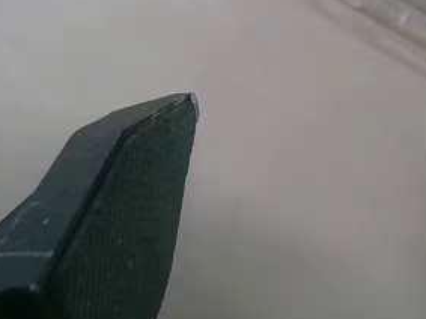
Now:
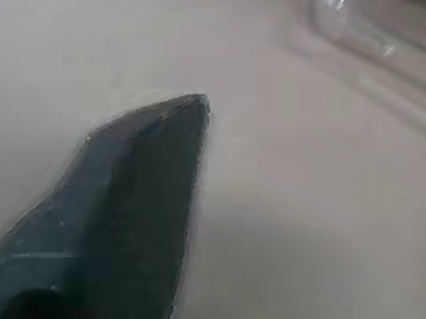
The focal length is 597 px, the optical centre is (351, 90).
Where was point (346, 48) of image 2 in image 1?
[366, 12]
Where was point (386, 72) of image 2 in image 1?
[398, 33]
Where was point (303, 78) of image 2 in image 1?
[326, 33]
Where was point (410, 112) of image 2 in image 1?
[416, 66]
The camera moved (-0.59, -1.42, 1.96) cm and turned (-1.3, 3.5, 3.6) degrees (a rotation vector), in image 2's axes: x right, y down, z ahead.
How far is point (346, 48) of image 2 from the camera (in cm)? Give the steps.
Match in image 1: (366, 12)
Lens distortion: small
With the camera's turn undone = (366, 12) rotated by (1.3, -3.5, -3.6) degrees = (324, -2)
Parallax in y = -2 - 48 = -50 px
Pixels from centre = -2 - 90 = -92 px
Depth = (focal length · move down - pixels from centre · move ahead) / parallax = (597 · (-1.42) - (-92) · 1.96) / (-50) = (-847.74 - (-180.32)) / (-50) = -667.42 / (-50) = 13.3 cm
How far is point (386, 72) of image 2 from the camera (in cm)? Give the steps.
Match in image 1: (398, 33)
Lens distortion: small
With the camera's turn undone = (398, 33) rotated by (1.3, -3.5, -3.6) degrees = (357, 18)
Parallax in y = 18 - 72 = -54 px
Pixels from centre = 18 - 90 = -72 px
Depth = (focal length · move down - pixels from centre · move ahead) / parallax = (597 · (-1.42) - (-72) · 1.96) / (-54) = (-847.74 - (-141.12)) / (-54) = -706.62 / (-54) = 13.1 cm
